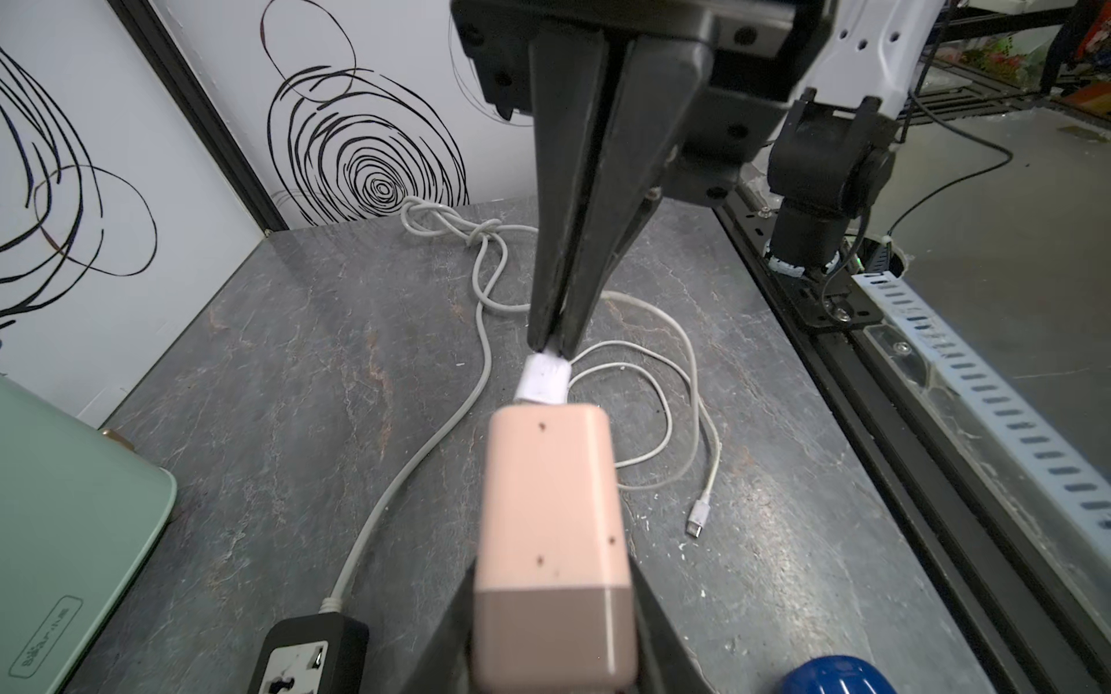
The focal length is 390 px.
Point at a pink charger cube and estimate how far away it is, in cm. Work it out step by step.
Position in the image: (550, 510)
Endpoints: (478, 548), (626, 548)
Span in pixels = 626 - 478 = 148 px
Real span ≈ 2.6 cm
Depth = focal length · real span / span in pixels = 390 · 2.6 / 148 = 6.9 cm
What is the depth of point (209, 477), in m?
0.346
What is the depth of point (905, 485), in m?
0.268
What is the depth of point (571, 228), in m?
0.110
